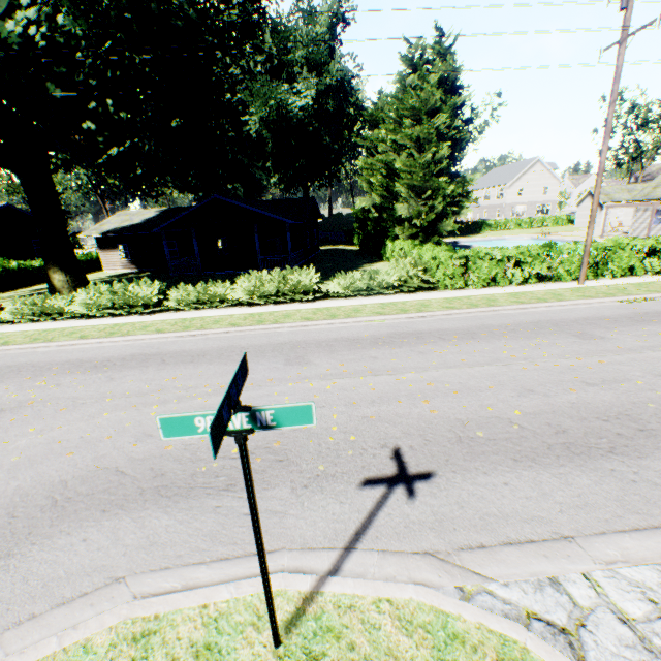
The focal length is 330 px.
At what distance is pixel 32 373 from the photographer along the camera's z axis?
9148 mm

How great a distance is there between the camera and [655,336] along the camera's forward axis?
29.0 feet

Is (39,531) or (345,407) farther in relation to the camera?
(345,407)

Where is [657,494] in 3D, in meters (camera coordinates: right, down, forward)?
(4.02, 2.01, 4.07)

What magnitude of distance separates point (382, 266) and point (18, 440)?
21.7m

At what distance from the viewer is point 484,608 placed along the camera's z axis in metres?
3.03

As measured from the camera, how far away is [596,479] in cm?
435

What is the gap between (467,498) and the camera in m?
4.21

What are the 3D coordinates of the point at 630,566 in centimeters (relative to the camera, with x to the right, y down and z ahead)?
(298, 235, 329)

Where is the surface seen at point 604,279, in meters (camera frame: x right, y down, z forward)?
(12.71, -2.37, 15.32)

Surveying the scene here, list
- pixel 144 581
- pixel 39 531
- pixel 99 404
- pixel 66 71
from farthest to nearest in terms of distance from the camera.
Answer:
1. pixel 66 71
2. pixel 99 404
3. pixel 39 531
4. pixel 144 581

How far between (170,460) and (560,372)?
7918 mm

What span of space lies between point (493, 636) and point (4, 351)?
15085 millimetres

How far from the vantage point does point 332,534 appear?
385cm

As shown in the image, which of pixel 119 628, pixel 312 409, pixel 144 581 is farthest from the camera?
pixel 144 581

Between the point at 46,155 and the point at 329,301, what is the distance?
18042 mm

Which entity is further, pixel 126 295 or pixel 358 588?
pixel 126 295

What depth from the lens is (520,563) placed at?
3395 millimetres

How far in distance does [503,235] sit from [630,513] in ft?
158

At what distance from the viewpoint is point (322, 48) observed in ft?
120

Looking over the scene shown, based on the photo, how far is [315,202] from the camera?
113 feet

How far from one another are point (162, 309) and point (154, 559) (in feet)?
42.7

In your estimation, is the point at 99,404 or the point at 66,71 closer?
the point at 99,404
